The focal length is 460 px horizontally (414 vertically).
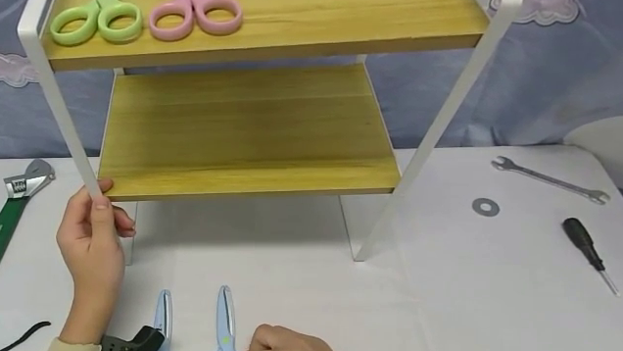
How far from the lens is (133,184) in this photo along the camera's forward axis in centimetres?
42.1

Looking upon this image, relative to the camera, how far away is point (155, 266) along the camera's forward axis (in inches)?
21.27

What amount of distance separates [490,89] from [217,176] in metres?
0.45

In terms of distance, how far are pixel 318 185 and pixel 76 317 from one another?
0.885 ft

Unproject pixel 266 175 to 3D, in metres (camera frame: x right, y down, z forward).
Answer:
(-0.042, 0.000, 0.447)

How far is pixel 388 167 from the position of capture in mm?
473

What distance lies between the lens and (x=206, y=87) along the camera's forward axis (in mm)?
512

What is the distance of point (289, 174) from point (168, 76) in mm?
207

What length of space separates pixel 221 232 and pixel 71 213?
21.9cm

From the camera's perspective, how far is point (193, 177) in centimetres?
43.5

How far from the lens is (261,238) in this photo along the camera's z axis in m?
0.58

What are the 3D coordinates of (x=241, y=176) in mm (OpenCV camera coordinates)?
(-66, 1, 443)

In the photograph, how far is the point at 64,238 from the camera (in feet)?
1.29

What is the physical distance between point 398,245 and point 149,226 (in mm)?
312

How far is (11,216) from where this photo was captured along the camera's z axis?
1.834 feet

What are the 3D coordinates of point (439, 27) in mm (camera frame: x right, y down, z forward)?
(75, -100, 324)

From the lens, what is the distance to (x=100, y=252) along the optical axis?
39.8 cm
